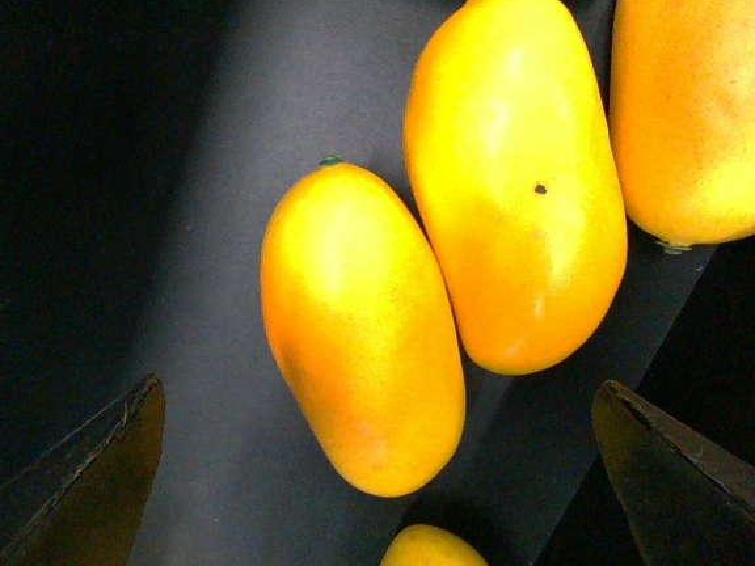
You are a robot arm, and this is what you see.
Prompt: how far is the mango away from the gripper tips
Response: ~0.045 metres

